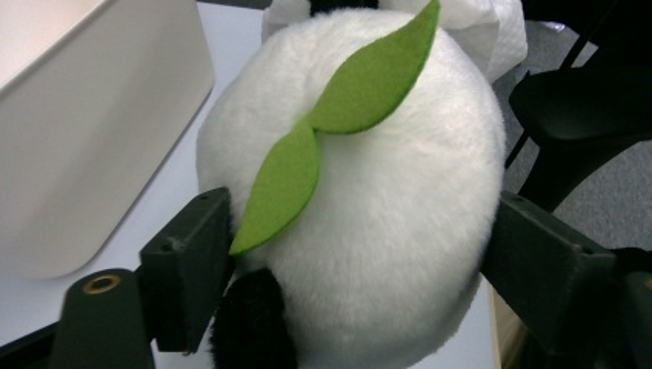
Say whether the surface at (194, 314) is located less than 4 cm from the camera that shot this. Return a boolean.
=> False
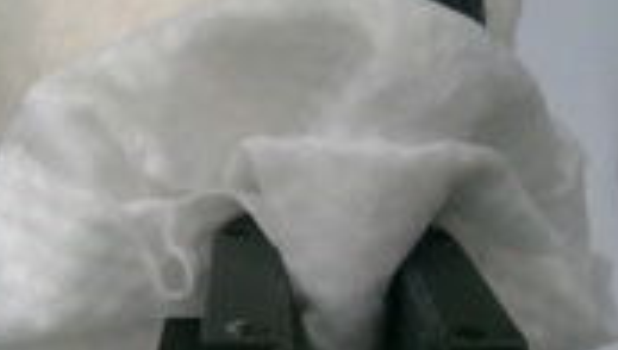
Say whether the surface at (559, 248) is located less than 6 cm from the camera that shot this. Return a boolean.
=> False
